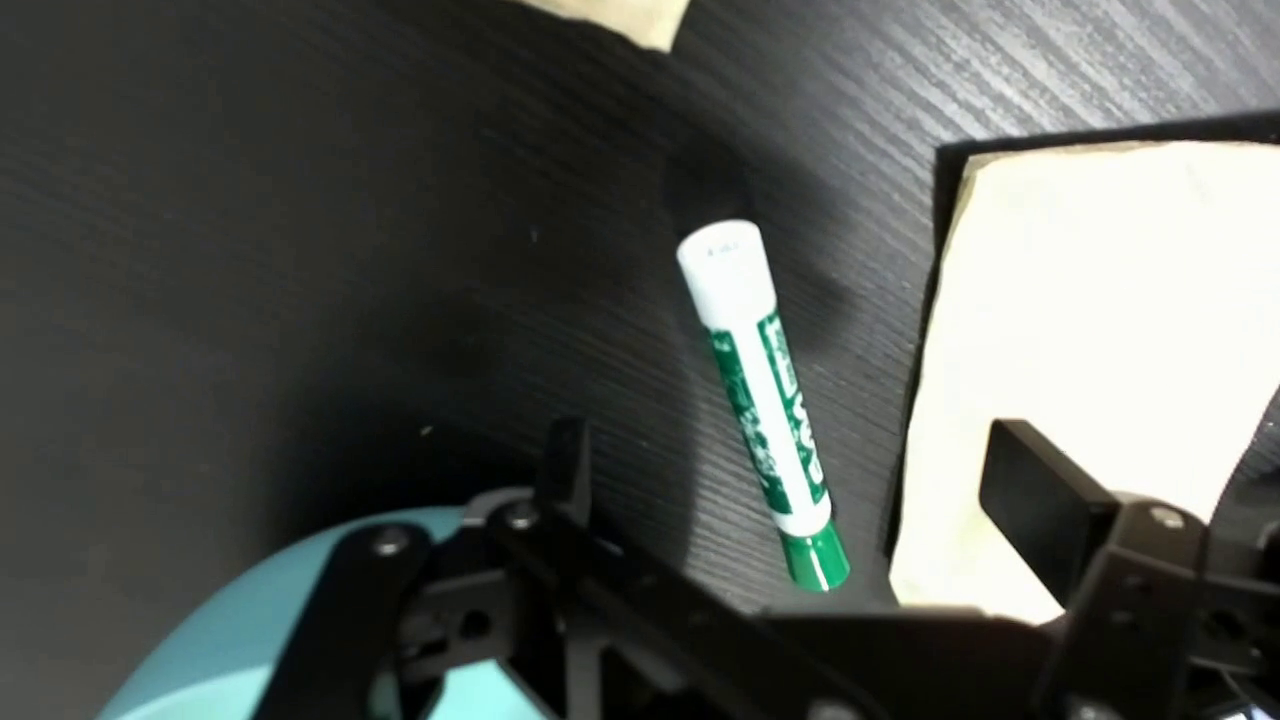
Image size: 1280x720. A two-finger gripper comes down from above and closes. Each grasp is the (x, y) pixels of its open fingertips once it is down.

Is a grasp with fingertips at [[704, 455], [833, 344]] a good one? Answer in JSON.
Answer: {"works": true}

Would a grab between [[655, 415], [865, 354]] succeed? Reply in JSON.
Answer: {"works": true}

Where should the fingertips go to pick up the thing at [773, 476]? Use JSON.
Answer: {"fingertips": [[690, 419], [836, 373]]}

